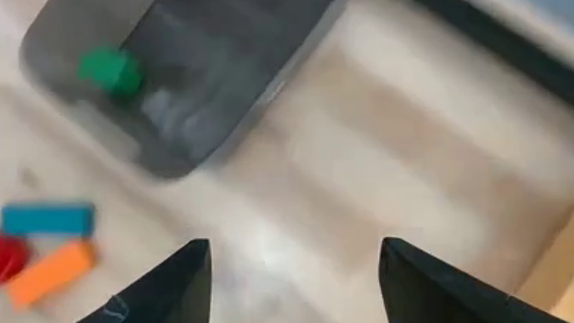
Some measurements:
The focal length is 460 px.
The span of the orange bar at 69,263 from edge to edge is 2.6cm.
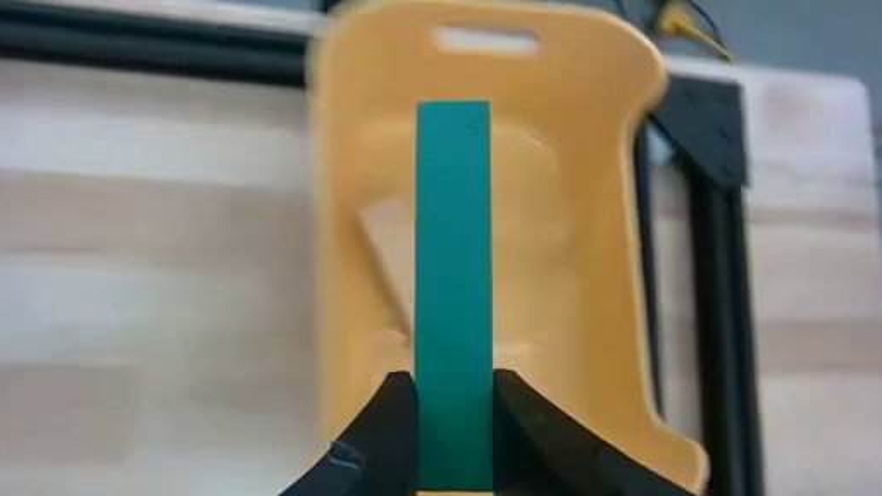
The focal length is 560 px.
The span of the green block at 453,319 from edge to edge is 1.4cm.
